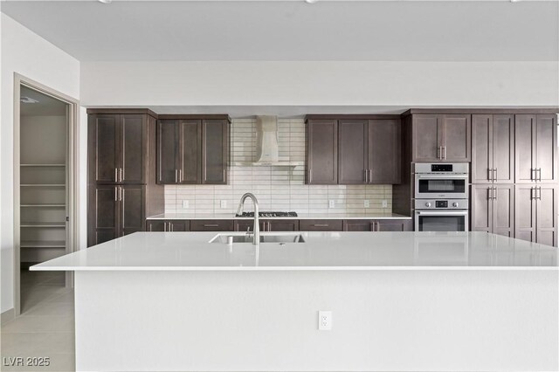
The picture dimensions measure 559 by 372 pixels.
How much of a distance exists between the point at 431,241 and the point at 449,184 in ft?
6.85

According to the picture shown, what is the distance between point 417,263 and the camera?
77.9 inches

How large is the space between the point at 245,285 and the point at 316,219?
2.39 metres

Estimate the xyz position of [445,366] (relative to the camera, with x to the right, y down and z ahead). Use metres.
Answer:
(0.98, 1.06, 2.28)

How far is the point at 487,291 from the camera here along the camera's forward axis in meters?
2.27

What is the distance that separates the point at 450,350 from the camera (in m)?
2.27

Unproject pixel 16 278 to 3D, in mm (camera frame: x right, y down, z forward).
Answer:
(-2315, 810, 3395)

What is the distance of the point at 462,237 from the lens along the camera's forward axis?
2.85m

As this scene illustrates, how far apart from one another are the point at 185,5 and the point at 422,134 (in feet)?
9.65

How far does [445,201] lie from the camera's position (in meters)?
4.51

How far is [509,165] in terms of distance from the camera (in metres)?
4.52

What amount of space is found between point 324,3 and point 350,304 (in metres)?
2.24

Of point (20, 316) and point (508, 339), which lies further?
point (20, 316)

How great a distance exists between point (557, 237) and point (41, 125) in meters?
7.12

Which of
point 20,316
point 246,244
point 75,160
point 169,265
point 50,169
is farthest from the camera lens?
point 50,169

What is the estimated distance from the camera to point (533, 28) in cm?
348

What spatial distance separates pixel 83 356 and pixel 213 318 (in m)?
0.79

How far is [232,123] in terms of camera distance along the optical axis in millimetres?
5176

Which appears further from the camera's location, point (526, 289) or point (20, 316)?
point (20, 316)

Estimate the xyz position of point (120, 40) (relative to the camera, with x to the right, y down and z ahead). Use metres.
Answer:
(-1.55, -1.41, 3.76)

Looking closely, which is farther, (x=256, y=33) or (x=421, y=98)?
(x=421, y=98)

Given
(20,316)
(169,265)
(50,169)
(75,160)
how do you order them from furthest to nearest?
(50,169) → (75,160) → (20,316) → (169,265)

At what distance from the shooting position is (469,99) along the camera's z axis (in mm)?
4395
